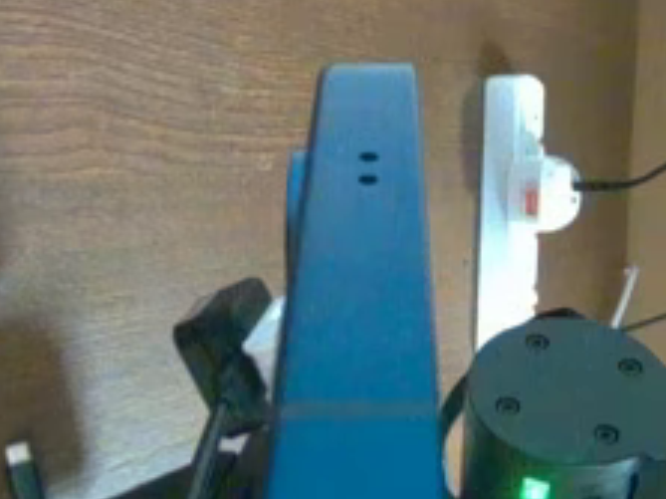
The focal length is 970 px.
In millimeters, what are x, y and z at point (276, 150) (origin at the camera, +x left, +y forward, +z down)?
(27, 483, -47)

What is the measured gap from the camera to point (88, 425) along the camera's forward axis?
14.92 inches

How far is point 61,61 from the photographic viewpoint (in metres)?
0.367

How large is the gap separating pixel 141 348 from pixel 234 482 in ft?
0.336

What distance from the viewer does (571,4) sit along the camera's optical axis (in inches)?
33.51

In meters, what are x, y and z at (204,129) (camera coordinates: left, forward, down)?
(0.055, 0.438, -0.051)

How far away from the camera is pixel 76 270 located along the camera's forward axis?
0.375m

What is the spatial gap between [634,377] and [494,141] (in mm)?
446

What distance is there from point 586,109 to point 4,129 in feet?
2.171

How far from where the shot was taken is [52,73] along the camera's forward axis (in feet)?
1.191

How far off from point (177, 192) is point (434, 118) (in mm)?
252

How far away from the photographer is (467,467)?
0.267m

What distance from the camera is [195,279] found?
433mm

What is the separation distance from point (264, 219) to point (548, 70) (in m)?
0.414

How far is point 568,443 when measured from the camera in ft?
0.804

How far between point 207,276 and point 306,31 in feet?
0.468

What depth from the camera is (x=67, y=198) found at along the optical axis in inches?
14.57

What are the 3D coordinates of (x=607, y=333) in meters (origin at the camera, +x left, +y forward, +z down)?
(-0.080, 0.277, 0.024)
